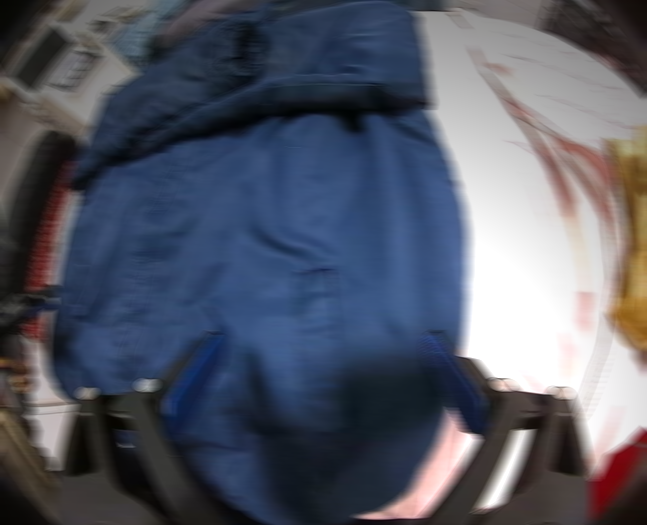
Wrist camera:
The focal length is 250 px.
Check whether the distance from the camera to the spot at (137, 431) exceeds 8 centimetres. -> Nope
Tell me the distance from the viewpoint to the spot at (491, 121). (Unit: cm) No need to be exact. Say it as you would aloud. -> Nineteen centimetres
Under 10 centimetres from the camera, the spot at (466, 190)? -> Nope
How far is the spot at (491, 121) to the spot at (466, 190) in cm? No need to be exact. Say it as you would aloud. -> Eleven centimetres
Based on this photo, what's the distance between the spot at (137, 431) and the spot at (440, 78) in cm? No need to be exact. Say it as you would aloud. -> Thirty-eight centimetres
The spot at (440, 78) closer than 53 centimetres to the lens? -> Yep
